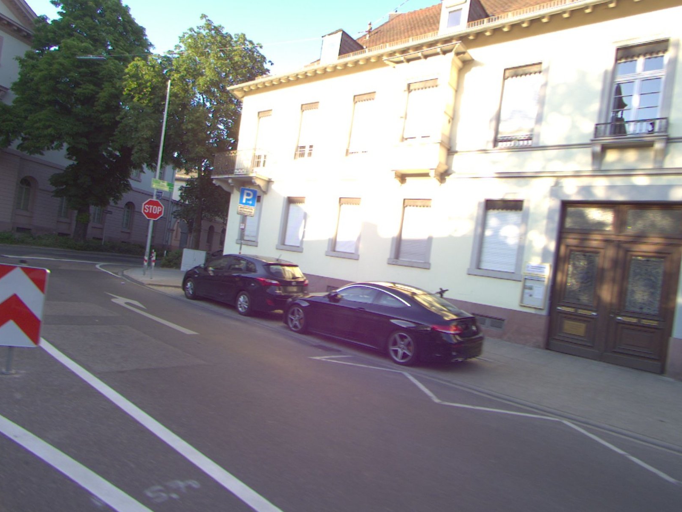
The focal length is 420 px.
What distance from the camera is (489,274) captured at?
11.4 metres

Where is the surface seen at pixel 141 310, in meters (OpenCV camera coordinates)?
(-4.32, 1.14, 9.16)

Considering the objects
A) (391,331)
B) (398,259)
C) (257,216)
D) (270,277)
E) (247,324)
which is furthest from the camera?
(257,216)

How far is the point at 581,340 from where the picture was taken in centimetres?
1011

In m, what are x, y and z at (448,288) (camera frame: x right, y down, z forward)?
(3.13, 0.92, 12.19)

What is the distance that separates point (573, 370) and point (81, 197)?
29194 millimetres

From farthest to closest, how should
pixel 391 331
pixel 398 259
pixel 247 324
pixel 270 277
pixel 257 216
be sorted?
pixel 257 216 > pixel 398 259 > pixel 270 277 > pixel 247 324 > pixel 391 331

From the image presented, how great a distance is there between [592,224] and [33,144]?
1103 inches

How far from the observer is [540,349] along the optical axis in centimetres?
1035

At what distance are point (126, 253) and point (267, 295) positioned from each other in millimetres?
25692

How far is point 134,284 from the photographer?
14.0 metres

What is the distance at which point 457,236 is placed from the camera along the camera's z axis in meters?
12.2

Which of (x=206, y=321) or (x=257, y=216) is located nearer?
(x=206, y=321)

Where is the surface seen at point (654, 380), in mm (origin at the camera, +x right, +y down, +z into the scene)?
(6400, 2448, 8429)

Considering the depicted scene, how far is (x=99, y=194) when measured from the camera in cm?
2785

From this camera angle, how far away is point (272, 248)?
17.2 m

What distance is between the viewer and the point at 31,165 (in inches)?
1202

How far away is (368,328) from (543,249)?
550cm

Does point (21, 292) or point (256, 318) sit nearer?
point (21, 292)

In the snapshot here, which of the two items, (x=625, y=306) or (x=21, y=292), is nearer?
(x=21, y=292)

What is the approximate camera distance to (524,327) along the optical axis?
10.7 metres

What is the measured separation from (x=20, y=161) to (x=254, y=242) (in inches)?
841

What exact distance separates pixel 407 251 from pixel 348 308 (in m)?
5.42
